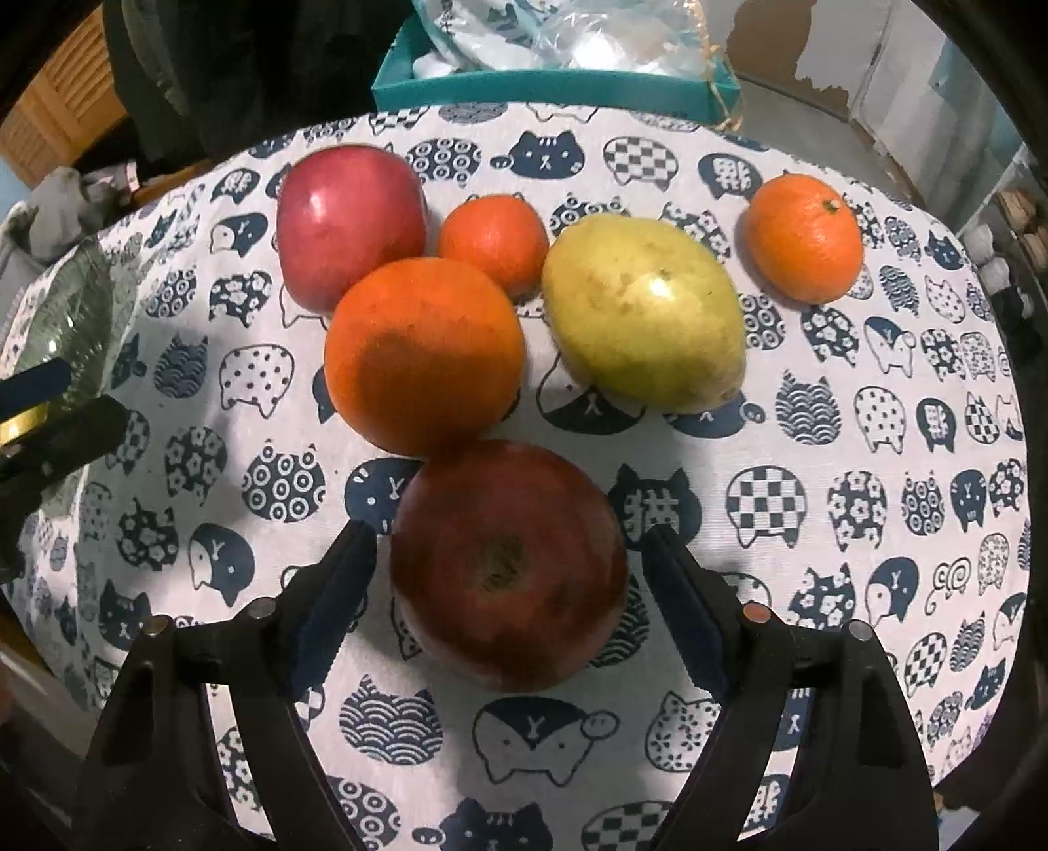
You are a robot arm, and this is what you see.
In the photo, does the big orange at pixel (423, 354) lie right or left of the cloth at pixel (852, 459)?
Answer: Left
Robot gripper fingers open to 10 centimeters: is the big orange at pixel (423, 354) narrow enough to fit between them? Write 1 for yes and 0 for no.
Answer: 1
The dark apple at pixel (508, 563) stays put; if you carried the cloth at pixel (852, 459) there, would you move it right or left across the image?
Answer: Left
quick one: does the red apple at pixel (351, 226) move right or left to get to the cloth at pixel (852, 459)?
Answer: Right
Compared to the red apple at pixel (351, 226), which way vertically is the cloth at pixel (852, 459) in the image, down or up?
Answer: Down
Look at the cloth at pixel (852, 459). Is the dark apple at pixel (508, 563) farther from the camera than that, or closer?
Answer: Closer
